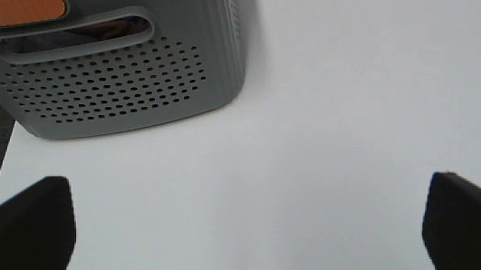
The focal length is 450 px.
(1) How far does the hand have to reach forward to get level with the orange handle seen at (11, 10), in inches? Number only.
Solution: 8.0
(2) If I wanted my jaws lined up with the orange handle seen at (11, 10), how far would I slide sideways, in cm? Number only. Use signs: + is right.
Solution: -15.7
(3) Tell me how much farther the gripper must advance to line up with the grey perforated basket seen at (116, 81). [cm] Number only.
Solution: 26.2
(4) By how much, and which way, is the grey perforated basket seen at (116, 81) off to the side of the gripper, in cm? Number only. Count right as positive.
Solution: -11.0
